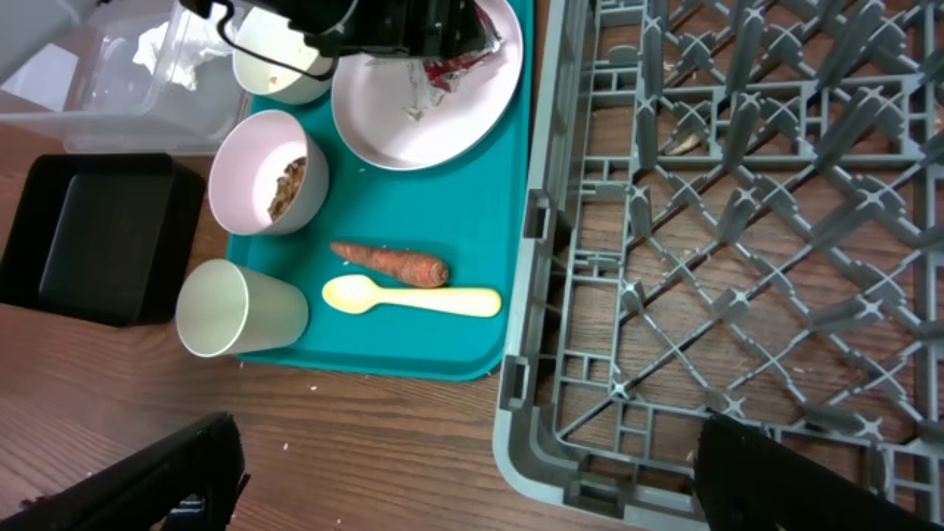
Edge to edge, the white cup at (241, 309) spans 0.066 metres.
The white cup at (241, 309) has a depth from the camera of 0.384 metres.
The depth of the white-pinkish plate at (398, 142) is 0.435 metres.
